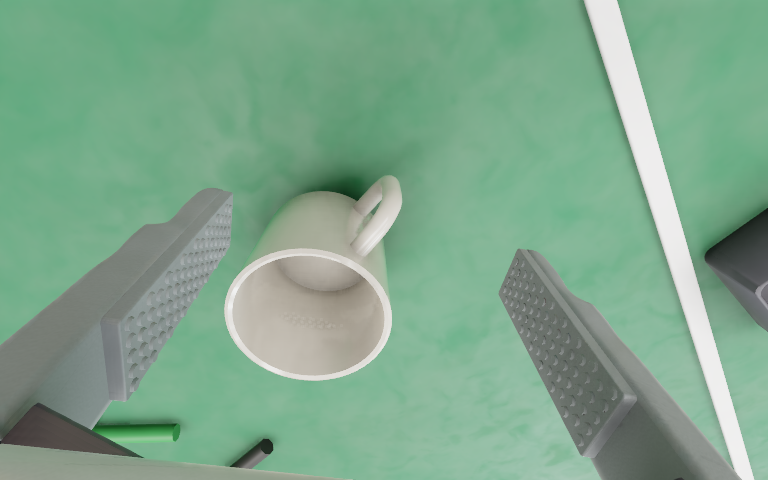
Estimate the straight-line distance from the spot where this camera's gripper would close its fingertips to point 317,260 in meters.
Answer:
0.15

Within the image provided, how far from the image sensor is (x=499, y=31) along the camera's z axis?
23.1cm

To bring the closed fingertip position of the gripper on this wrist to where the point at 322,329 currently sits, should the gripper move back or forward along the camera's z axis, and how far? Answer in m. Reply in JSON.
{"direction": "forward", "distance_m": 0.121}

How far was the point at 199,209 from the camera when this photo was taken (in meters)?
0.12

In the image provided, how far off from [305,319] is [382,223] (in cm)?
11.1

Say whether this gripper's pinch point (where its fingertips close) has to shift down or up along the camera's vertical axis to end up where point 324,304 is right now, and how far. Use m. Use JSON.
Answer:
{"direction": "down", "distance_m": 0.045}

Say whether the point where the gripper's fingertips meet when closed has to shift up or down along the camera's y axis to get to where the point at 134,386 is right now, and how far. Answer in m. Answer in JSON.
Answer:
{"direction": "down", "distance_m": 0.028}

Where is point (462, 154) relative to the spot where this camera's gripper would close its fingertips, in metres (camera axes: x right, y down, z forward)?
(0.056, -0.061, 0.118)

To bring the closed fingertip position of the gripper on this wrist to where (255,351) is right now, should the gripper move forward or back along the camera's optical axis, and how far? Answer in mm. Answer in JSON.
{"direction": "forward", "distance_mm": 79}

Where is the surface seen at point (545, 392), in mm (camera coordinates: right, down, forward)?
(154, 146, 374)

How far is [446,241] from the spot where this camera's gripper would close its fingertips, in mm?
157

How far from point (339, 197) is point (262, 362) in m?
0.11

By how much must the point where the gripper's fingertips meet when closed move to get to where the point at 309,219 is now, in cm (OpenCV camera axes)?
(-4.0, -1.5, 7.8)

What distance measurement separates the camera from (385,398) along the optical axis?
37.1 cm

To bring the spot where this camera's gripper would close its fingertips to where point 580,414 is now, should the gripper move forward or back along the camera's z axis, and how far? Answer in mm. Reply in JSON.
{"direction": "back", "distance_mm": 47}

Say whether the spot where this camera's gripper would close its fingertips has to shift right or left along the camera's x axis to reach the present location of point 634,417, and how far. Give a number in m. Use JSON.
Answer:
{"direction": "right", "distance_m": 0.059}

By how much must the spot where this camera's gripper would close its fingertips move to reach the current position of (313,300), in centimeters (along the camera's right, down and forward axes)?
(-5.0, 4.3, 14.7)

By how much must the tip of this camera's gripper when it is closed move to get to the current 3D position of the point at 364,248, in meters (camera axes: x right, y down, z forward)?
(-0.007, 0.002, 0.059)

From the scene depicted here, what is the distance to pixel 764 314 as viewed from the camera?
28.8cm

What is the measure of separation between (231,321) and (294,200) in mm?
90
